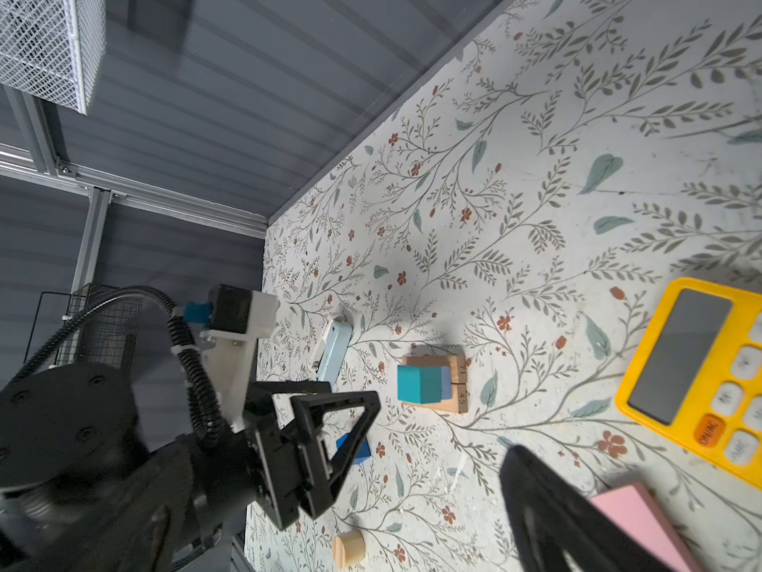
**A rangefinder aimed at the yellow calculator located at column 719, row 386 accidentally measured the teal block located at column 417, row 380 instead. Is the resulting reading for the yellow calculator located at column 719, row 386 too high or too low?**
Too high

**To focus on the yellow calculator located at column 719, row 386 instead of the tan cylinder located at column 348, row 543, should a photographer set the lens farther or nearer?**
Nearer

**If the yellow calculator located at column 719, row 386 were moved halfway toward the tan cylinder located at column 348, row 543, would it then be right of the tan cylinder located at column 348, row 543 in the camera's view?**
Yes

**If the image is cropped to the columns between its right edge and the tan cylinder located at column 348, row 543's center, is the yellow calculator located at column 719, row 386's center inside the crop?**
Yes

**Making a collage where they overlap and the real depth order is kept, which of the pink block located at column 627, row 505 or the teal block located at column 417, row 380 goes behind?**
The teal block

**With columns numbered from the left edge, is the column shift that would bring the pink block located at column 627, row 505 to the centre positive or negative?**
Negative

